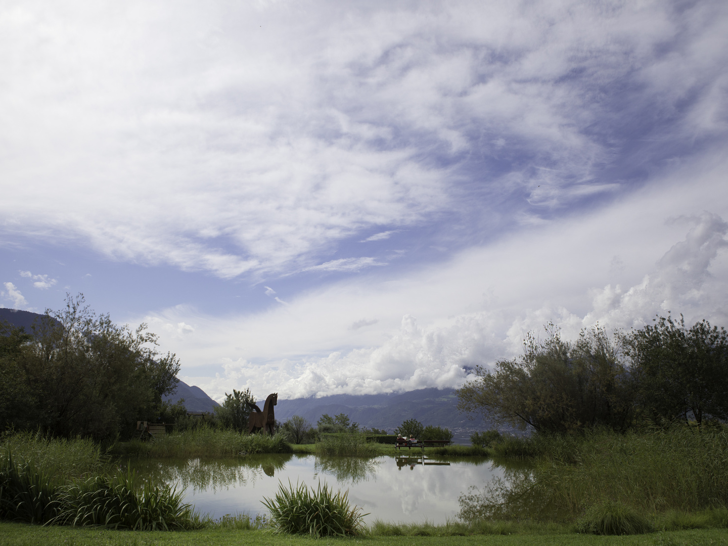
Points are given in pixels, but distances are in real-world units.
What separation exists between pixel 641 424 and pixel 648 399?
5.38 ft

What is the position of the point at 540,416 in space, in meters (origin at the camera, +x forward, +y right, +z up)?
(23.03, 9.36, -7.67)

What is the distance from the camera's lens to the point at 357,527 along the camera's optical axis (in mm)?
8552

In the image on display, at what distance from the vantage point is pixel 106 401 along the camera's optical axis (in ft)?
67.7

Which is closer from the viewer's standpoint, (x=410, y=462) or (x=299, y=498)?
(x=299, y=498)

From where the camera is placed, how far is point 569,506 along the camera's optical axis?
1143 centimetres

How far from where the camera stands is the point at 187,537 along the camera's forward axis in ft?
23.2

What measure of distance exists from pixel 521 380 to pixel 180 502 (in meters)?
19.4

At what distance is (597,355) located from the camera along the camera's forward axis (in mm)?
23251

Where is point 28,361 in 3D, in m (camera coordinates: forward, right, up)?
(17.78, -14.19, -3.73)

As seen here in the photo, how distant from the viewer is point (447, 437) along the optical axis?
94.2 ft

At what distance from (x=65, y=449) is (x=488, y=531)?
38.2 feet

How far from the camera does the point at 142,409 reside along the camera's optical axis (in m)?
27.3

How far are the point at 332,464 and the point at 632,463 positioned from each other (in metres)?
12.8

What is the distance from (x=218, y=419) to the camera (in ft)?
98.5

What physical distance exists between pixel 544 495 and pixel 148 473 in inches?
529

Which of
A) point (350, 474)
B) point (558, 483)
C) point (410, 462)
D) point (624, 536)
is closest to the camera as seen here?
point (624, 536)

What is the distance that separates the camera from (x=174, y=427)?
91.1 feet

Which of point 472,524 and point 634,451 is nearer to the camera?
point 472,524

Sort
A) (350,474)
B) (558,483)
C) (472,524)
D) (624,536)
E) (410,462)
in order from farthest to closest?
(410,462)
(350,474)
(558,483)
(472,524)
(624,536)

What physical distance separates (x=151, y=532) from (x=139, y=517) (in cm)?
58

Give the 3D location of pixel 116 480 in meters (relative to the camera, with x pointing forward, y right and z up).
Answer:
(8.97, -5.25, -4.40)

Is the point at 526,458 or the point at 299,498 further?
the point at 526,458
